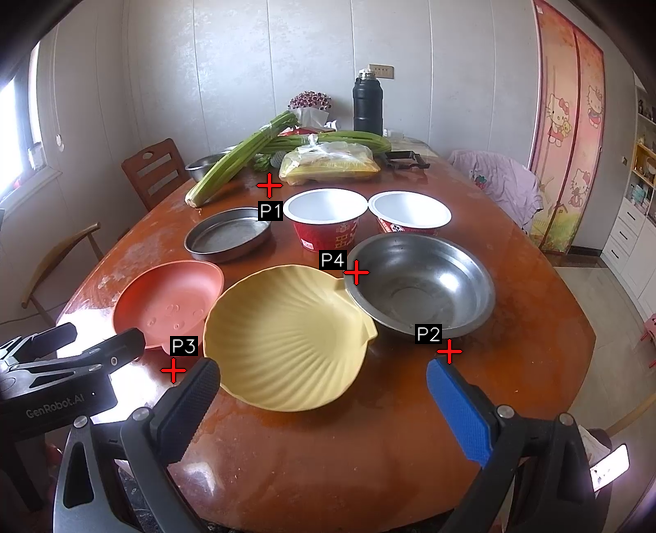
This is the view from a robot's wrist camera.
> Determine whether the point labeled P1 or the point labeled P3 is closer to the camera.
point labeled P3
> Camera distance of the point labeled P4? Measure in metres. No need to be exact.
0.23
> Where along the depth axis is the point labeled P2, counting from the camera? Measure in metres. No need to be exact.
0.20
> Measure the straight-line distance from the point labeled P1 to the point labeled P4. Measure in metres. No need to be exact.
0.40
